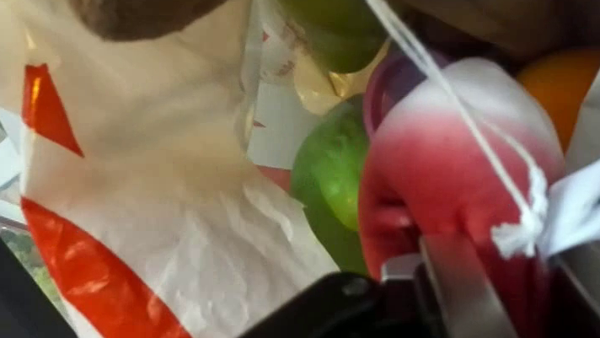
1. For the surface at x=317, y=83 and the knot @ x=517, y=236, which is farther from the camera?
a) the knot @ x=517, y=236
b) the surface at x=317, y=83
b
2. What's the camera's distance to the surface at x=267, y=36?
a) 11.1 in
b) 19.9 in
a
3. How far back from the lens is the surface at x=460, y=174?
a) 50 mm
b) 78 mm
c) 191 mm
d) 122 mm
d
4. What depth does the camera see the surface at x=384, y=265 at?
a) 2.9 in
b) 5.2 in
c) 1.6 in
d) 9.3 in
b
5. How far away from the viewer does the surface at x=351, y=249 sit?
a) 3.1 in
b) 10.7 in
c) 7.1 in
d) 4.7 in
b
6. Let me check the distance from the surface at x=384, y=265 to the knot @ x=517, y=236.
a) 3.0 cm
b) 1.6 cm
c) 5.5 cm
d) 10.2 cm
a
